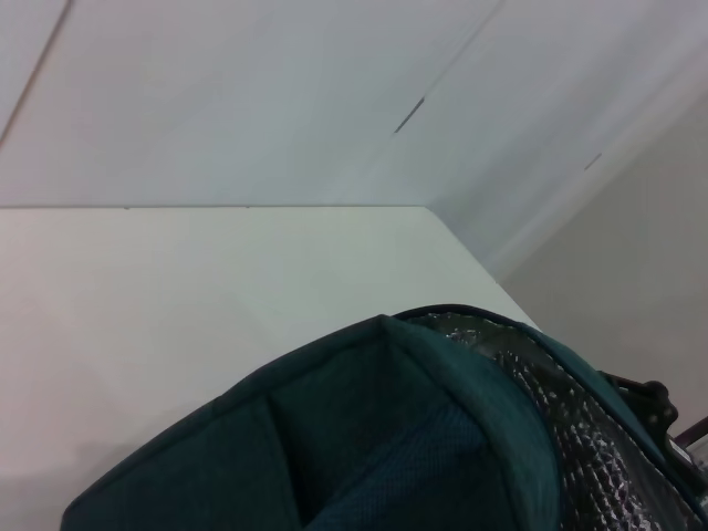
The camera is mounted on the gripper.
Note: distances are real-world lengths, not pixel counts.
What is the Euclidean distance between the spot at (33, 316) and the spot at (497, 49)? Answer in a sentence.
They're about 0.499 m apart.
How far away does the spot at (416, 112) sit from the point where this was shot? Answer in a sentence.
That's 0.669 m.
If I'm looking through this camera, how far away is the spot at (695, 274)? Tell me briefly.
Looks like 1.638 m.
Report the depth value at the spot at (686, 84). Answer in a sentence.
Its depth is about 1.329 m.
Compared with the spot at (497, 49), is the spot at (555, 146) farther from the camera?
yes
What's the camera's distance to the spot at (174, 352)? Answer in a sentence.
The depth is 0.425 m.
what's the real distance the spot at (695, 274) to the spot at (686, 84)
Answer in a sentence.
It's about 0.517 m.
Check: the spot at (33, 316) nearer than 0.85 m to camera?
yes
